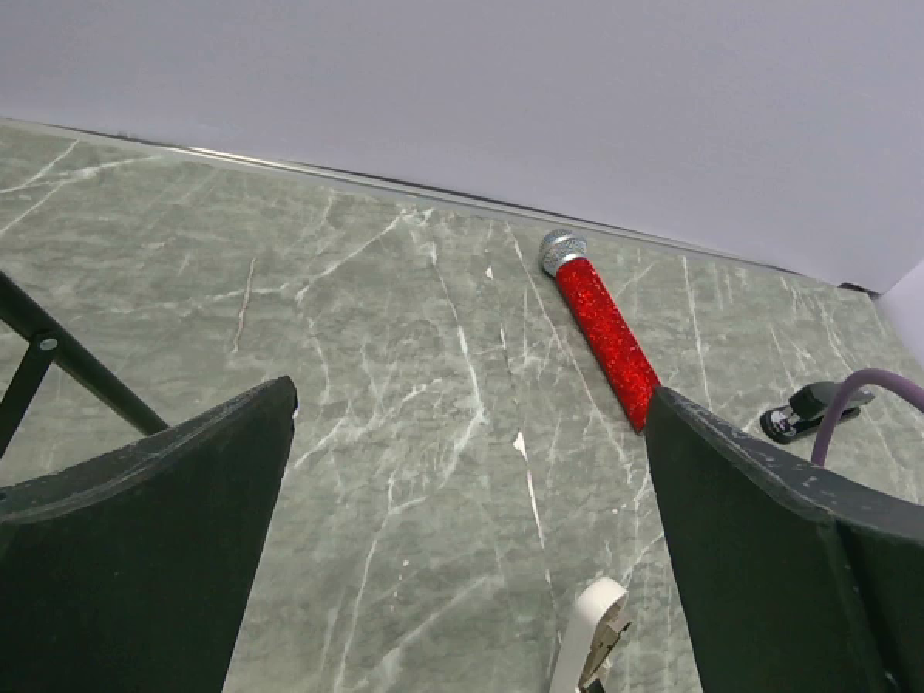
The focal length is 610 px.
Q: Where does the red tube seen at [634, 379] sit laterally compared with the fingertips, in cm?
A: 12.9 centimetres to the right
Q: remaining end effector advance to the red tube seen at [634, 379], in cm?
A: around 22.7 centimetres
